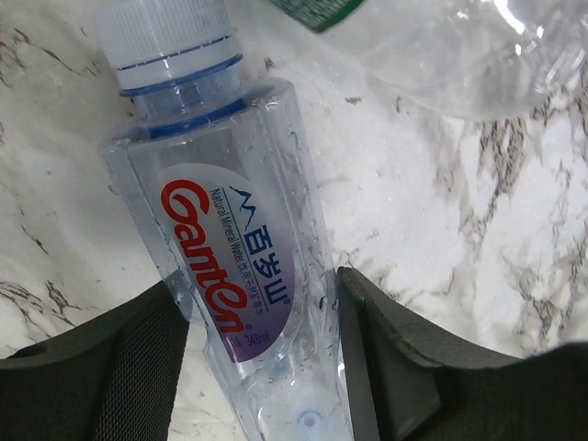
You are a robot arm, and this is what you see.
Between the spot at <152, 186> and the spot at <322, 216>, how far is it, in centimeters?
The distance is about 9.1 cm.
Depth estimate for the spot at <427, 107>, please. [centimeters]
It's about 16.4 cm away.
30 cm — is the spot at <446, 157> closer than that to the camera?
yes
